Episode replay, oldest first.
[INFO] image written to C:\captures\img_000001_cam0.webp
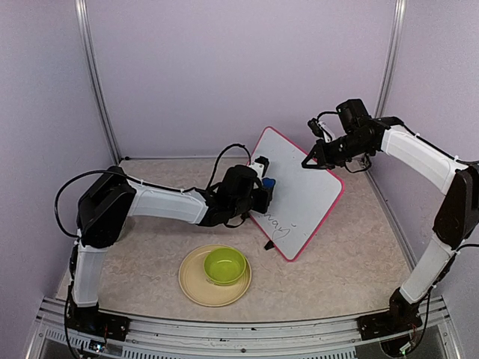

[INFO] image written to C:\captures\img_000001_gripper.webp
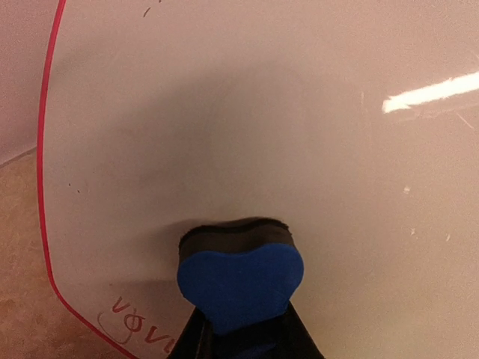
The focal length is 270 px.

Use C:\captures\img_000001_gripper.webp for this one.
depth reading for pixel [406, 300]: 9.0 centimetres
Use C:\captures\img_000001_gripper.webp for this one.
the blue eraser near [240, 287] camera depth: 7.3 centimetres
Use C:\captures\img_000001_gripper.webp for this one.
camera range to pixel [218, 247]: 7.5 centimetres
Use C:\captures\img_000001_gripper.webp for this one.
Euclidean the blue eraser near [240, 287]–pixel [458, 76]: 10.3 centimetres
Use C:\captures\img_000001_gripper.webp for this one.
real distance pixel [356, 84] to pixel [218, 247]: 6.7 centimetres
